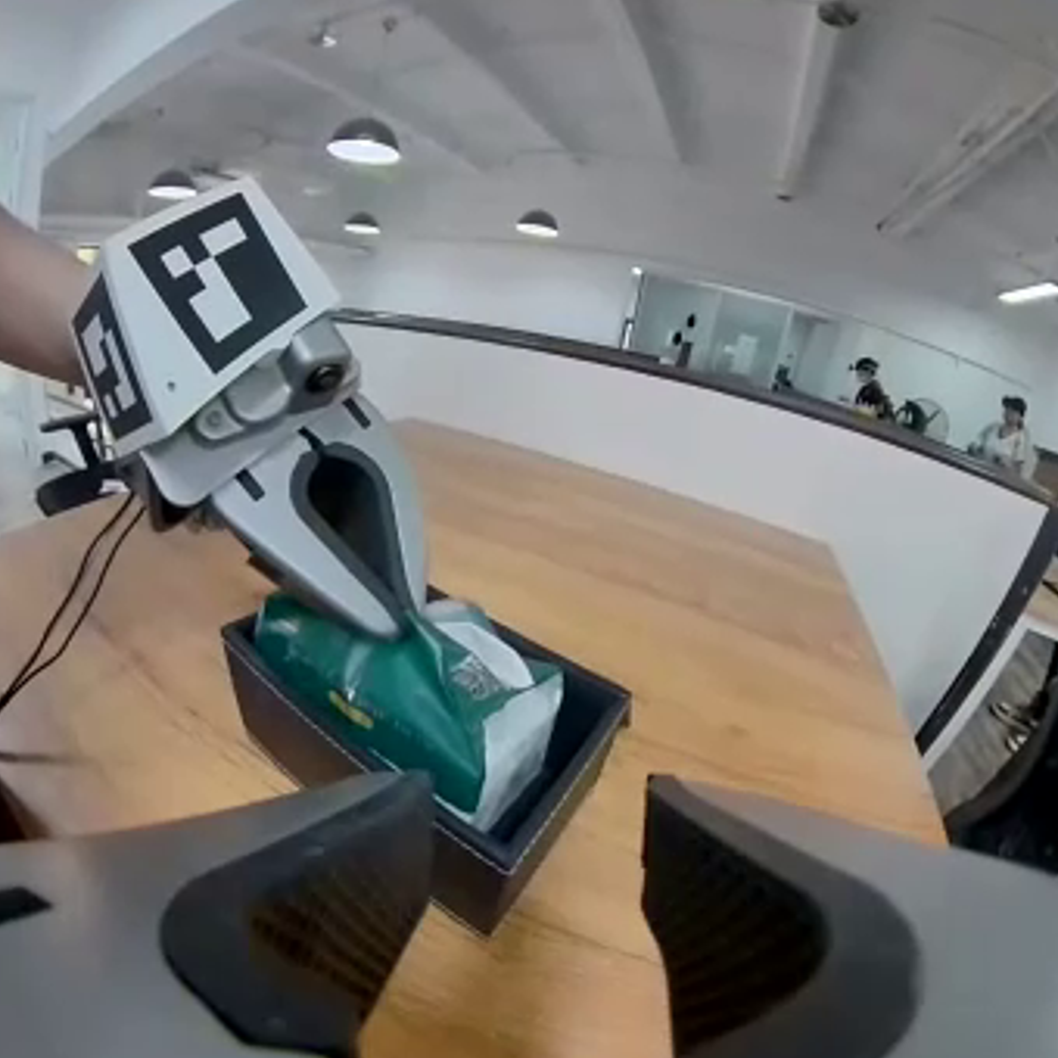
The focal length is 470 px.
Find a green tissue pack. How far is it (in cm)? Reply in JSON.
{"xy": [393, 692], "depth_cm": 19.7}
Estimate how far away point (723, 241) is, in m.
4.925
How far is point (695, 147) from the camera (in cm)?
423.6
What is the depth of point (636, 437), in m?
0.991
